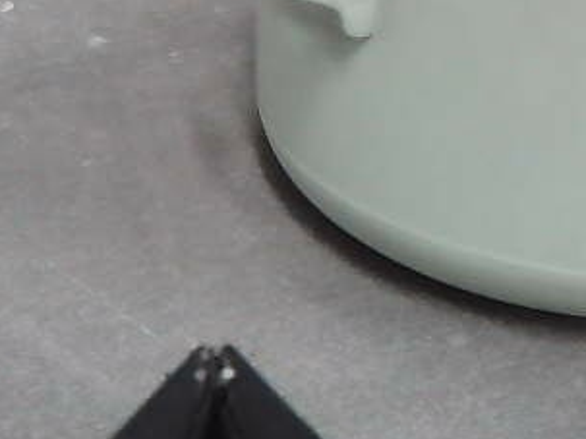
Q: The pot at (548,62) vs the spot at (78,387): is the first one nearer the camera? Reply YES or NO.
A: YES.
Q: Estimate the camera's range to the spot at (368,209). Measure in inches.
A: Around 11.2 inches.
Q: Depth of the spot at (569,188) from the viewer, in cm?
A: Around 24.4 centimeters.
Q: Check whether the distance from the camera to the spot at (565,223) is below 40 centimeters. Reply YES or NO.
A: YES.
